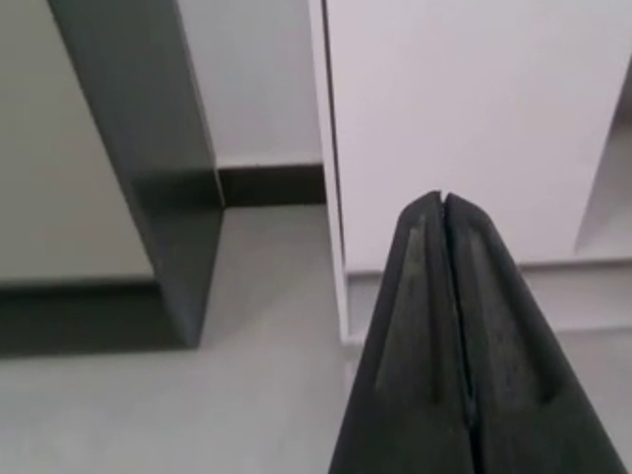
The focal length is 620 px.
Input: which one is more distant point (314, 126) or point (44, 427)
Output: point (314, 126)
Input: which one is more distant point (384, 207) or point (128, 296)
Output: point (128, 296)
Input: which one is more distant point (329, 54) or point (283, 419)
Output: point (283, 419)
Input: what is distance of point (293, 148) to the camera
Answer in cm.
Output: 89.0 cm
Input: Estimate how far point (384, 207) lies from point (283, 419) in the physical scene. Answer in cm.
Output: 27.9 cm
